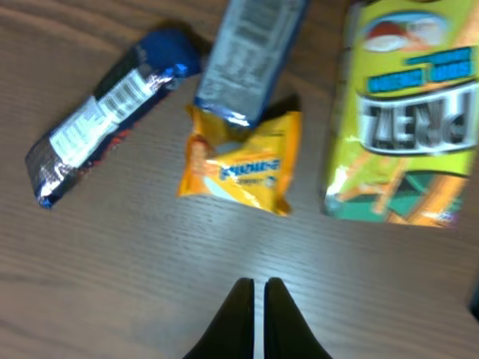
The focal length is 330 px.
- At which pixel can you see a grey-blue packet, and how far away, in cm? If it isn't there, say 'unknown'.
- x=249, y=55, 17.5cm
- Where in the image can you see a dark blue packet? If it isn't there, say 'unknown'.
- x=106, y=110
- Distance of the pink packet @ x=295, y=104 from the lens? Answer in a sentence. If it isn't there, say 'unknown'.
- unknown
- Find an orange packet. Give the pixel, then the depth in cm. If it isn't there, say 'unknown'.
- x=239, y=166, 18.4cm
